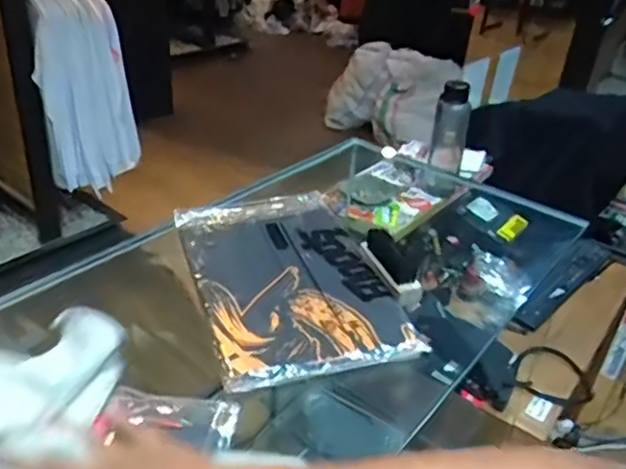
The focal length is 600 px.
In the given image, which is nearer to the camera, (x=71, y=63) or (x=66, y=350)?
(x=66, y=350)

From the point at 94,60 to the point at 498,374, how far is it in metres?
1.94

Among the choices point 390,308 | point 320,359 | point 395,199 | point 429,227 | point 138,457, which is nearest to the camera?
point 138,457

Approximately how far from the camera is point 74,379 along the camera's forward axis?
1.524 feet

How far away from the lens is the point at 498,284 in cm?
64.7

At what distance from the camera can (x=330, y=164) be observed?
3.640 feet

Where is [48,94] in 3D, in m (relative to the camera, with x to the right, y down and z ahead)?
(-0.998, -0.528, 2.273)

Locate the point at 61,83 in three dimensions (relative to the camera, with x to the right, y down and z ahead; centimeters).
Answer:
(-95.3, -57.3, 227.8)

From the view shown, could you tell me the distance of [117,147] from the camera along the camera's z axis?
2.46 m

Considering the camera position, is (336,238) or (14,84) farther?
(14,84)

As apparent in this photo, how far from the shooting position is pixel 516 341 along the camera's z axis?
1238 millimetres

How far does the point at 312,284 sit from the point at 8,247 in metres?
2.28

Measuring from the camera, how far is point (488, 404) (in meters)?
1.06

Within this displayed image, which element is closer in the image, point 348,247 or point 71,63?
point 348,247

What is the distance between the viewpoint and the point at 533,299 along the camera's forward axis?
1246 mm

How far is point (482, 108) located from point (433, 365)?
77.3cm

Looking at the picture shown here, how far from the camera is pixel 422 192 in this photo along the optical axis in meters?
1.20

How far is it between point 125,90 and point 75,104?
20.2 centimetres

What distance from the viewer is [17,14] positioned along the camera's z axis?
7.005 feet

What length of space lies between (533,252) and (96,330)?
47.43 inches

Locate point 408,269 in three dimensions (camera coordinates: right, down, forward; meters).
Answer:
(0.101, 0.037, 0.638)

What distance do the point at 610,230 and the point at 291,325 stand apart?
4.280 ft

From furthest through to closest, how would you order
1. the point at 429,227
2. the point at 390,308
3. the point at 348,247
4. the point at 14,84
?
the point at 14,84
the point at 429,227
the point at 348,247
the point at 390,308
